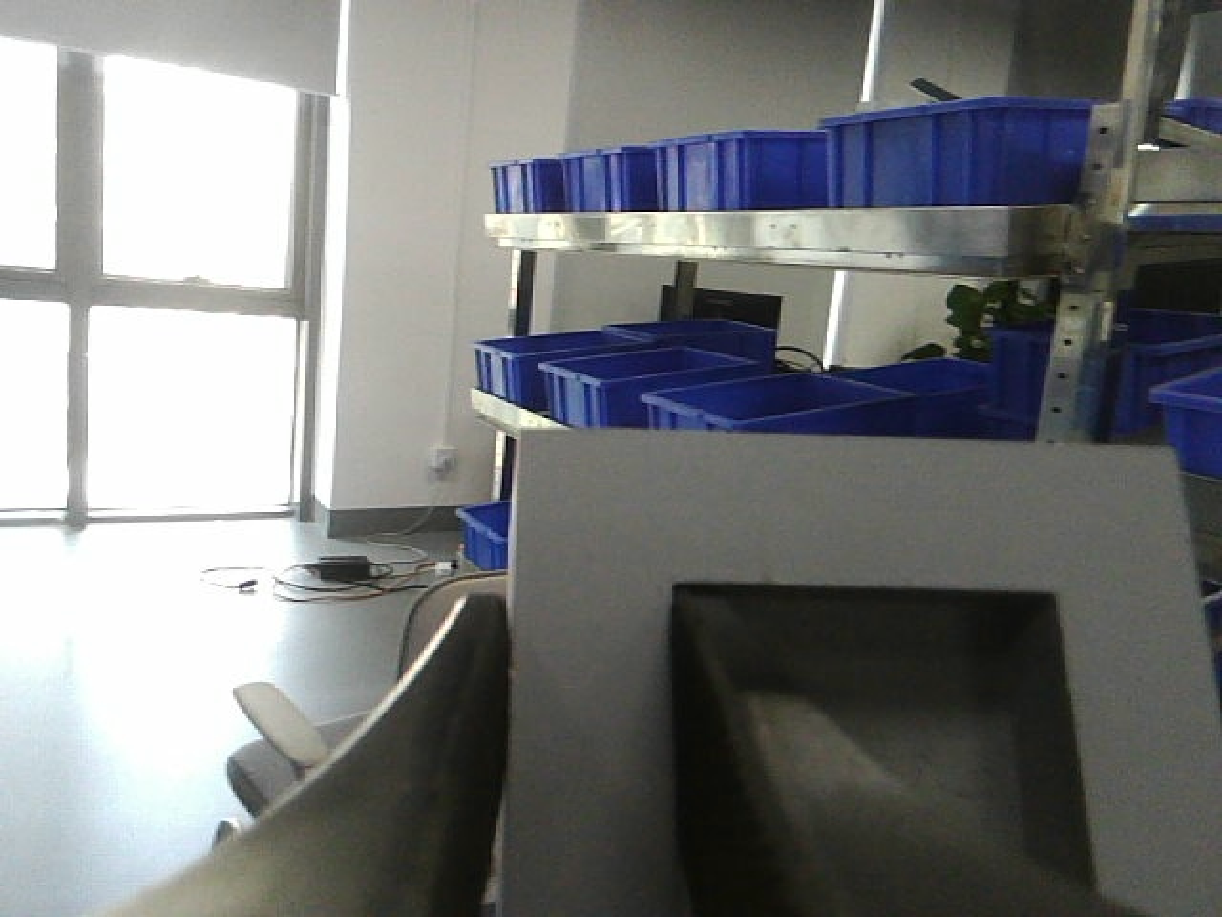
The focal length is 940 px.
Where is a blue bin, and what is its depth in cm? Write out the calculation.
Pixel: (592, 390)
Edges: (548, 400), (751, 375)
Size in pixels = sqrt((751 - 548)^2 + (400 - 375)^2) = 205 px
Real size ≈ 51.6 cm
Depth = focal length * real size / size in pixels = 940 * 51.6 / 205 = 236.6 cm
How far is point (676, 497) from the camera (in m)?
0.10
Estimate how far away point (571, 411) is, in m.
2.33
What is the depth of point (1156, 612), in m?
0.11
